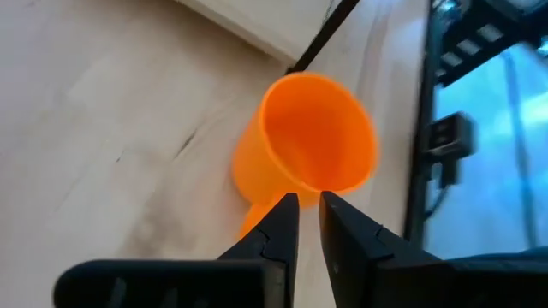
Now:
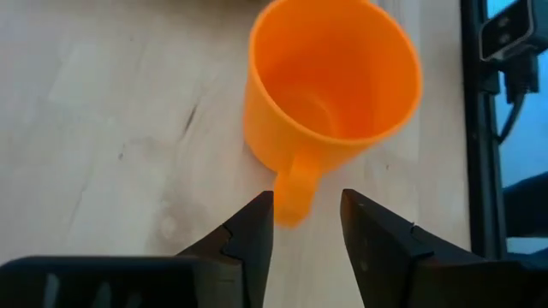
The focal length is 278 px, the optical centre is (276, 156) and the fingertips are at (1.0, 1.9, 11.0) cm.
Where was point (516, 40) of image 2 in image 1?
[448, 143]
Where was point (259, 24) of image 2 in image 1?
[274, 86]
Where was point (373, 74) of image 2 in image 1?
[343, 146]
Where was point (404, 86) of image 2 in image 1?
[363, 162]
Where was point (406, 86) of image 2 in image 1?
[364, 162]
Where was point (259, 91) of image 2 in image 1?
[260, 133]
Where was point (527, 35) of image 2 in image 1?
[455, 142]
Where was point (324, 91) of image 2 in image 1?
[304, 146]
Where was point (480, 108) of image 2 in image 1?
[418, 188]
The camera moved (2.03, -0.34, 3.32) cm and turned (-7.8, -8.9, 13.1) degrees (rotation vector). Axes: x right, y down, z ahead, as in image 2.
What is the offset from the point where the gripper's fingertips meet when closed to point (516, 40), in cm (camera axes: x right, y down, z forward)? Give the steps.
In image 1: (448, 143)
Lens distortion: small
Corrected for the turn = (448, 143) rotated by (7.8, 8.9, -13.1) degrees = (507, 51)
Disparity in y = 51 − 40 = 11 px
Pixels from centre = 51 − 156 = -105 px
Depth = (focal length × move down − pixels from centre × move ahead) ÷ disparity = (278 × (-0.34) − (-105) × 3.32) ÷ 11 = (-94.52 − (-348.6)) ÷ 11 = 254.08 ÷ 11 = 23.1 cm
Right of the camera ≈ 20.2 cm
Down from the camera ≈ -9.8 cm
From the fingertips = (right, down, depth) − fingertips = (20.2, -9.8, 23.1) − (1.0, 1.9, 11.0) = (19.2, -11.7, 12.1) cm
Between the fingers? no
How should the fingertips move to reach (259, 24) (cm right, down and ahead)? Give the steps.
In image 1: (274, 86)
Lens distortion: small
Corrected for the turn = (274, 86) rotated by (7.8, 8.9, -13.1) degrees = (297, 41)
Disparity in x = 297 − 259 = 38 px
Pixels from centre = 297 − 276 = 21 px
Depth = (focal length × move right − pixels from centre × move ahead) ÷ disparity = (278 × 2.03 − 21 × 3.32) ÷ 38 = (564.34 − 69.72) ÷ 38 = 494.62 ÷ 38 = 13.0 cm
Right of the camera = (x − centre x) × depth ÷ focal length = (259 − 276) × 13.0 ÷ 278 = -0.8 cm
Down from the camera = (y − centre y) × depth ÷ focal length = (24 − 156) × 13.0 ÷ 278 = -6.2 cm
From the fingertips = (right, down, depth) − fingertips = (-0.8, -6.2, 13.0) − (1.0, 1.9, 11.0) = (-1.8, -8.1, 2.0) cm
Between the fingers? no
